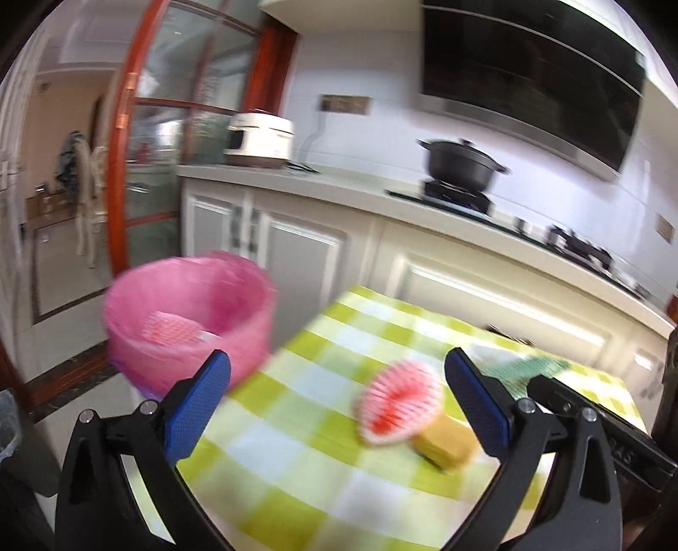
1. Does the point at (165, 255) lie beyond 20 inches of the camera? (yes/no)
Yes
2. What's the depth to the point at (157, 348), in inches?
Roughly 7.8 inches
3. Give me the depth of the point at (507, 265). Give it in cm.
Roughly 45.3 centimeters
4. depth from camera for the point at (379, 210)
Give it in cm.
Roughly 52.2 centimeters
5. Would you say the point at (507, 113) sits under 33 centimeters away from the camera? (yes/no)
No
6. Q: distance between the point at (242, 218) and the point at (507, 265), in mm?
Roughly 696 millimeters
